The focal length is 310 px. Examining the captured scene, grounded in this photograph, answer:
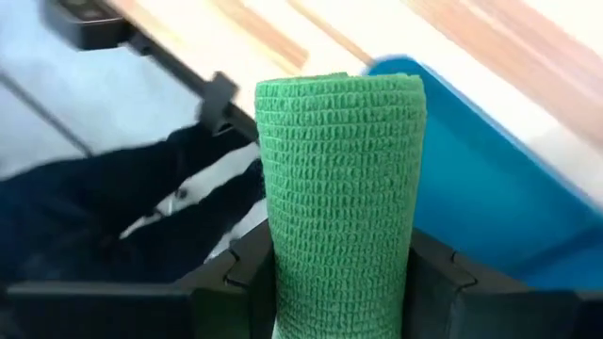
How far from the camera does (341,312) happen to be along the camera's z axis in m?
0.07

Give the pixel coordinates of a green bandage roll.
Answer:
[340,179]

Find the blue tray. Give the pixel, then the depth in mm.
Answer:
(471, 169), 220 mm

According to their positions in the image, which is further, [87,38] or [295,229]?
[87,38]

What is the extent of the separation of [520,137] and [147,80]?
5.081ft

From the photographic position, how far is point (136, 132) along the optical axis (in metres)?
1.60

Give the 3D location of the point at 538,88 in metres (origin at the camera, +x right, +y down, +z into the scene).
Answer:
(0.144, -0.050, 0.185)

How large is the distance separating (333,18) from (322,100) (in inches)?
7.11

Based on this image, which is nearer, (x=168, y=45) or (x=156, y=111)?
(x=168, y=45)

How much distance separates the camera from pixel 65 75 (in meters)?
1.64

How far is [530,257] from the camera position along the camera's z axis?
0.745 ft

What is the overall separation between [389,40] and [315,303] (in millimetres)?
188

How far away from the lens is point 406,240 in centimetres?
7.5

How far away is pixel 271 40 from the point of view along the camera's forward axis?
240mm

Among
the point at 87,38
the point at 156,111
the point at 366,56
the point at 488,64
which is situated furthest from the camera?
the point at 156,111

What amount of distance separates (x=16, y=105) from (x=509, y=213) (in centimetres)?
269.3

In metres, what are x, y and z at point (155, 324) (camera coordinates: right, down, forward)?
(-0.017, 0.018, 0.035)

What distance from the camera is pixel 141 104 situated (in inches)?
58.95

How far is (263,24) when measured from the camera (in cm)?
23.7
